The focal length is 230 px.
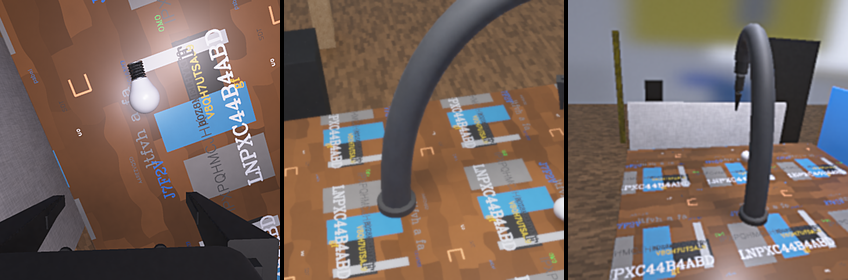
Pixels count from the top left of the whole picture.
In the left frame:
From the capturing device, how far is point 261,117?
1.291ft

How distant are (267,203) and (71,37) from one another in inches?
17.77

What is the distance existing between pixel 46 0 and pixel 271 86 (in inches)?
15.47

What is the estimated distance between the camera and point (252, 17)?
0.364m

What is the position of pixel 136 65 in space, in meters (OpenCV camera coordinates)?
(-0.006, -0.113, 0.344)

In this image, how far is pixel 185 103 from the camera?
1.275ft

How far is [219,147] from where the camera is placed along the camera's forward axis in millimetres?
403

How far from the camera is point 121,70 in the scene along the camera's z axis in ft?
1.241

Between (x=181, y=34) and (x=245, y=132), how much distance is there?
0.201 metres

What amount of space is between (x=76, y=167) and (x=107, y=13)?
0.261 m

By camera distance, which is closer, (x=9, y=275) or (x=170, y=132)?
(x=9, y=275)

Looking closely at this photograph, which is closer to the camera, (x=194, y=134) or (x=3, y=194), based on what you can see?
(x=194, y=134)

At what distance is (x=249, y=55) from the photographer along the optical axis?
37.5 centimetres

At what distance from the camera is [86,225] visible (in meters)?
0.428

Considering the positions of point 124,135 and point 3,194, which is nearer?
point 124,135

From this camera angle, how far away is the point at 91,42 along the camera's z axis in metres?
0.370

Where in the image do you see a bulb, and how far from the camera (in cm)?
[142, 90], 33.9 cm

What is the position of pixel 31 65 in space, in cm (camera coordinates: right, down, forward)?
(-17.7, -12.2, 37.6)
